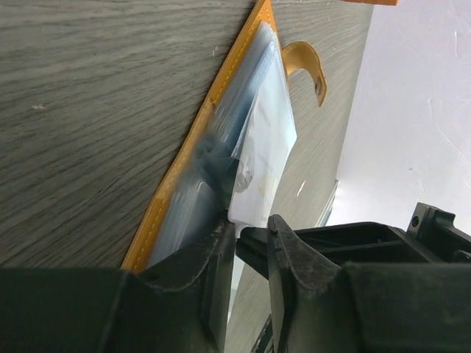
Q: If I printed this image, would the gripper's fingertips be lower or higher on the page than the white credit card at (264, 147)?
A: lower
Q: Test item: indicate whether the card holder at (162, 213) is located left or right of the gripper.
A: left
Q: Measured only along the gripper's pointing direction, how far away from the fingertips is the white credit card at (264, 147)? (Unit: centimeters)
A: 4.6
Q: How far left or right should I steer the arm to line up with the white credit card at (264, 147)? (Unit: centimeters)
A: right 0.9
